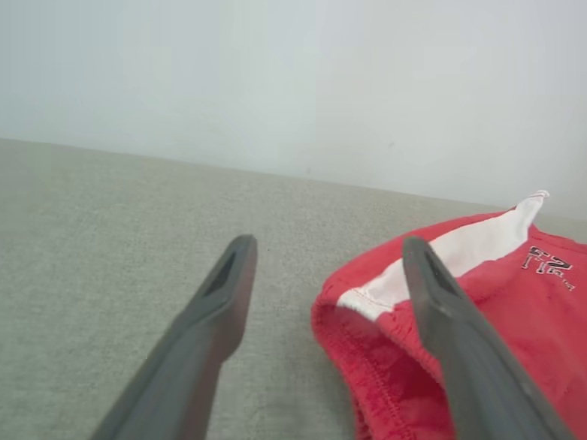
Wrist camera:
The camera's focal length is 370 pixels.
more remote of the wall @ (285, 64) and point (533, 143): point (533, 143)
